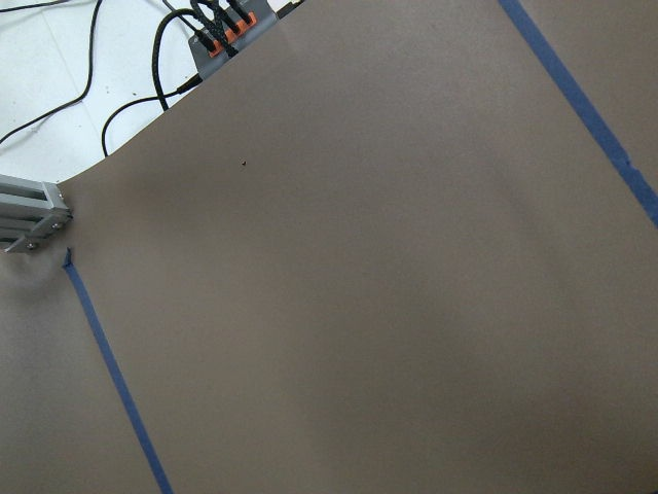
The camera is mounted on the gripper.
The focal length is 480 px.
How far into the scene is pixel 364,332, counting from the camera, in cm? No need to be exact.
About 33 centimetres.
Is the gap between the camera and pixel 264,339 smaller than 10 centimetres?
No.
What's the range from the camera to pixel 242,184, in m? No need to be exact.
About 0.37 metres.
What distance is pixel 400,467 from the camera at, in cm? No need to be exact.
About 32 centimetres.
